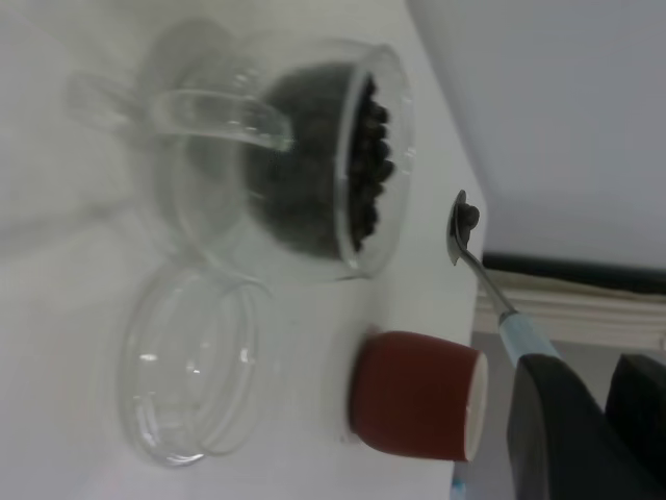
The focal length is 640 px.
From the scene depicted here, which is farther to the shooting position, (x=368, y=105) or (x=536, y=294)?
(x=536, y=294)

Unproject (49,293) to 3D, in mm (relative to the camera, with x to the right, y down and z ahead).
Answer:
(-90, 11, 199)

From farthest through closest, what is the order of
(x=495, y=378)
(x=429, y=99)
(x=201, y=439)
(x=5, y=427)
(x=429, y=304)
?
(x=495, y=378), (x=429, y=304), (x=429, y=99), (x=201, y=439), (x=5, y=427)

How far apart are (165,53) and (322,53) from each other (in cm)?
14.5

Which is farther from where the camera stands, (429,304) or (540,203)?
(540,203)

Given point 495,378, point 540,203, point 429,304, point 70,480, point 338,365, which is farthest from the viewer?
point 495,378

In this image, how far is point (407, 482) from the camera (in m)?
0.67

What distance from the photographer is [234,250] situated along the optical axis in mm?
297

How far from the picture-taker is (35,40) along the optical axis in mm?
184

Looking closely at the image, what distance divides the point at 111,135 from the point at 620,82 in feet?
1.78

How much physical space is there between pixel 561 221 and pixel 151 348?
949mm

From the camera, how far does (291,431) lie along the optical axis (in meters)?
0.38

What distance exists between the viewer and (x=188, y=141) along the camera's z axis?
0.24 m

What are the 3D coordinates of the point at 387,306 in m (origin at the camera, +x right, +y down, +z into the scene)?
(0.041, 0.042, 0.547)

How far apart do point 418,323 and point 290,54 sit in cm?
38.4

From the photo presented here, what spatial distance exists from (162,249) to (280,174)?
0.201ft

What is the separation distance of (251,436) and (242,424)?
1.4 cm

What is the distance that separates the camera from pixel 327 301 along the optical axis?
16.37 inches

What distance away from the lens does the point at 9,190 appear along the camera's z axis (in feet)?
0.60

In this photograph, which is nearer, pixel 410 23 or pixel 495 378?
pixel 410 23

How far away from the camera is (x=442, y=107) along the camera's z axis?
25.83 inches

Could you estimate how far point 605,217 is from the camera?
102.8 cm

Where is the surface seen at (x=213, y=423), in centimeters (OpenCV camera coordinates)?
(-5.9, 7.7, 29.7)
